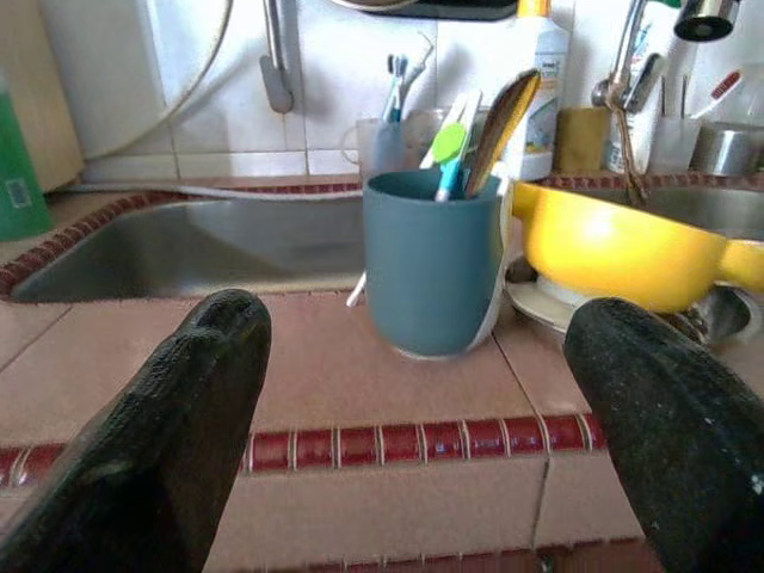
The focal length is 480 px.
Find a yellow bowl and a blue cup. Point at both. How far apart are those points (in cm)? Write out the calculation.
Yellow bowl: at (621, 245), depth ≈ 24.0 cm
Blue cup: at (432, 262), depth ≈ 24.4 cm
Difference in the image plane ≈ 9.5 cm
Depth difference = 24.4 - 24.0 = 0.4 cm
Total distance = sqrt(difference in the image plane^2 + depth difference^2) = sqrt(9.5^2 + 0.4^2) = 9.5 cm
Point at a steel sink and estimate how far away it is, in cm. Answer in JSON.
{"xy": [191, 245], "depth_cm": 66.5}
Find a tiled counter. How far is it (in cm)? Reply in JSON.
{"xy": [322, 359], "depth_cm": 28.3}
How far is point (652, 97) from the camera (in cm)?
67.1
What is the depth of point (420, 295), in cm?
25.4
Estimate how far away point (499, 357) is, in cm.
28.2
